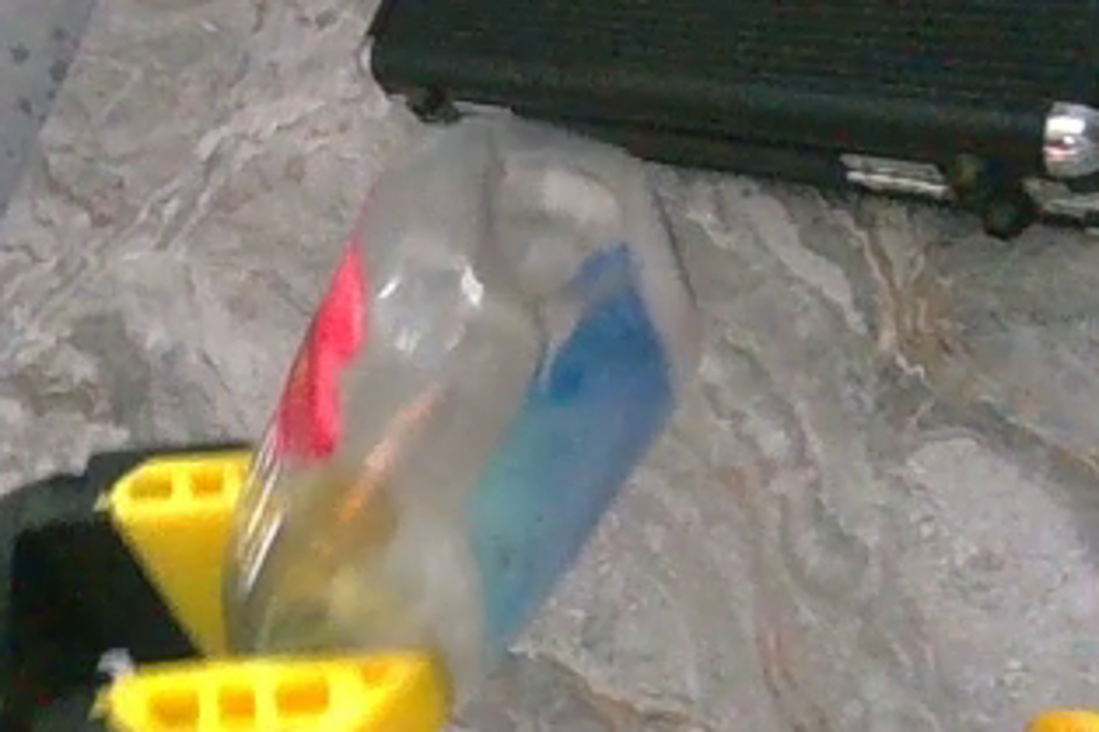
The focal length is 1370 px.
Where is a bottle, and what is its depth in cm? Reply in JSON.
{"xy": [502, 341], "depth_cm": 20.8}
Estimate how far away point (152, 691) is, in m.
0.253
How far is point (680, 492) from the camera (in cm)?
46.9
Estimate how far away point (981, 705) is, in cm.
38.5
